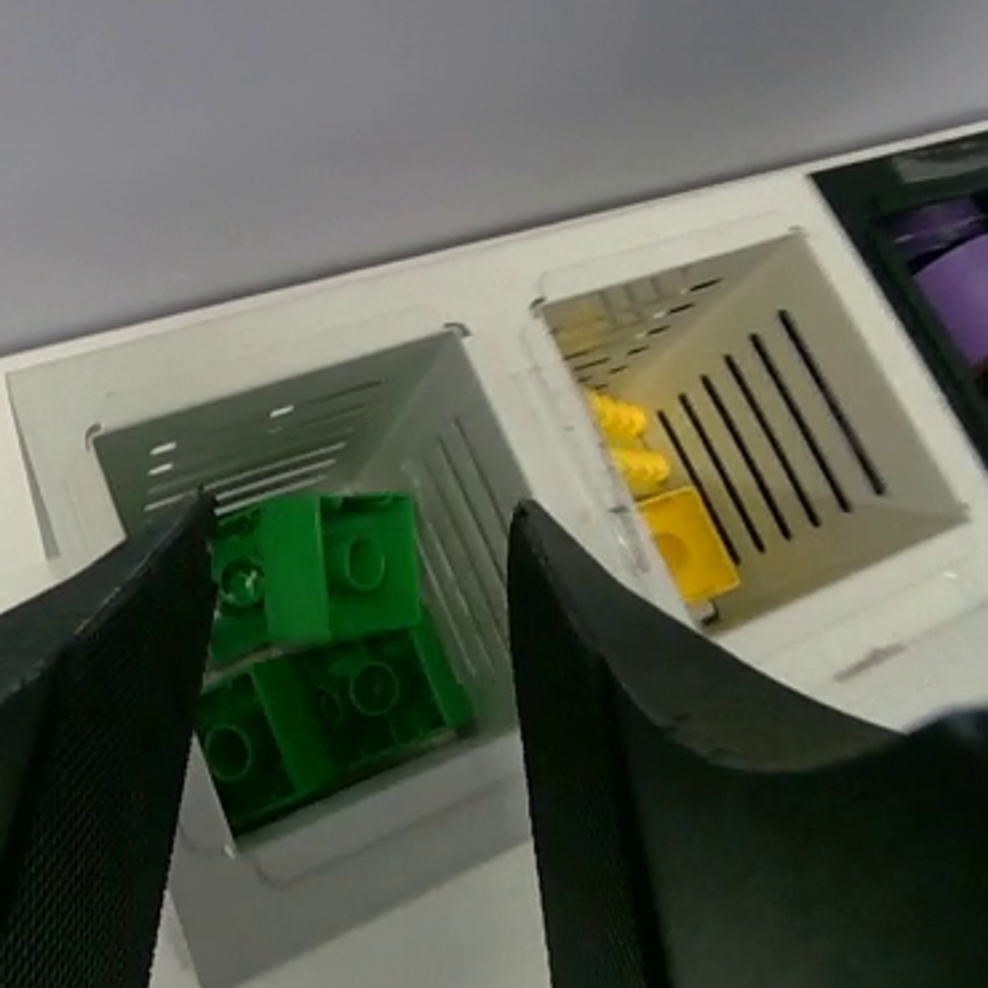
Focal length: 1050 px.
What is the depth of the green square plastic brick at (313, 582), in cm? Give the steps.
True span ~ 3.1 cm
Opposite edges: (305, 498), (319, 641)
Span in the image = sqrt((319 - 305)**2 + (641 - 498)**2) = 144 px
Distance = focal length * true span / span in the image = 1050 * 3.1 / 144 = 22.6 cm
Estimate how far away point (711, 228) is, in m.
0.237
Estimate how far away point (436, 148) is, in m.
0.321
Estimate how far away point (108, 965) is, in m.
0.097
